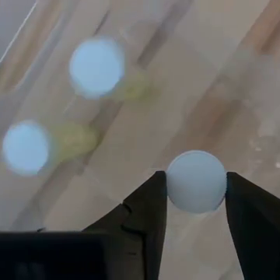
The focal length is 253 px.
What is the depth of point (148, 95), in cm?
18.3
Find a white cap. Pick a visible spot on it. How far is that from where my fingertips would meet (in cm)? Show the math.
Where the fingertips would meet: at (199, 186), depth ≈ 11.0 cm
White cap: at (195, 180), depth ≈ 10.4 cm
Ahead = object depth − fingertip depth = 10.4 − 11.0 = -0.6 cm
Right of the fingertips ≈ -0.2 cm
Down from the fingertips ≈ -0.3 cm
Total distance = √(ahead² + right² + down²) = √((-0.6)² + (-0.2)² + (-0.3)²) = 0.7 cm
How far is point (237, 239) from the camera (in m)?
0.089
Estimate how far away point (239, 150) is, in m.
0.180
